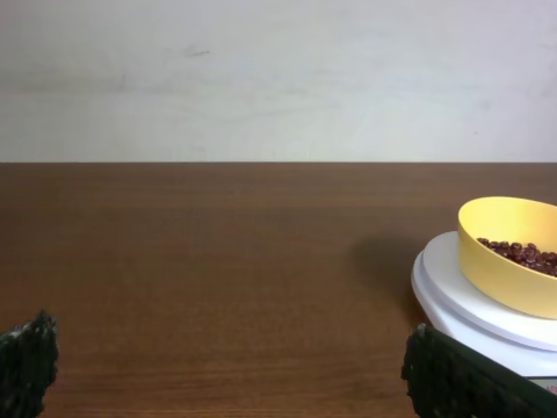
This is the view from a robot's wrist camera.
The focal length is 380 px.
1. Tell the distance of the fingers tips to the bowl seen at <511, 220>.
356 millimeters
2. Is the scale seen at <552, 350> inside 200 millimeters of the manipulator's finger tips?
No
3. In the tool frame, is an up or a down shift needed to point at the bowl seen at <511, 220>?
Down
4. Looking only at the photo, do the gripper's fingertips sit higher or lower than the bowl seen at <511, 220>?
Lower
